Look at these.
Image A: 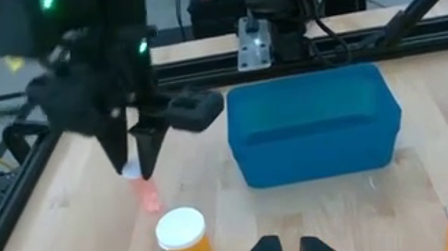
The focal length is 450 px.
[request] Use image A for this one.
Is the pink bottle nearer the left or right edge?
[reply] Left
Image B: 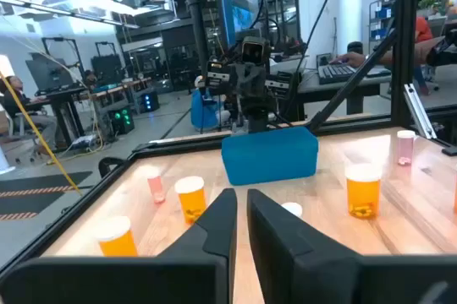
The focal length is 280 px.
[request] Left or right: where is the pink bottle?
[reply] Right
